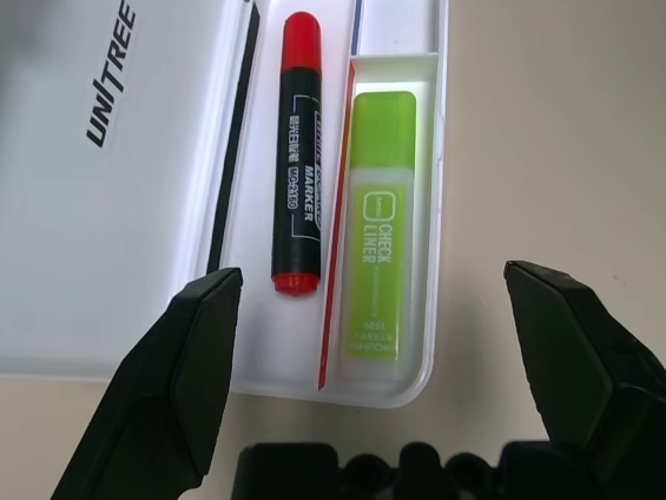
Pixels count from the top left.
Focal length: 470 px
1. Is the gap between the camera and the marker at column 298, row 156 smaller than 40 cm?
yes
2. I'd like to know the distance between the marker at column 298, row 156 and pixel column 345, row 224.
Close to 3.2 cm.
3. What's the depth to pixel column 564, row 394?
I'd estimate 8.9 cm.
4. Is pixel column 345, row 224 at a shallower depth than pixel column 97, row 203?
no
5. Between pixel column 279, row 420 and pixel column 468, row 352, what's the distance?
I get 7.1 cm.
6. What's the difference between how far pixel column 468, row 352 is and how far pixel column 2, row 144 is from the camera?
Approximately 4.0 cm.
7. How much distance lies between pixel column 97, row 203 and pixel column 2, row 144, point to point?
That's roughly 2.9 cm.
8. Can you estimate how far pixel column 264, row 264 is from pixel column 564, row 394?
Close to 11.7 cm.
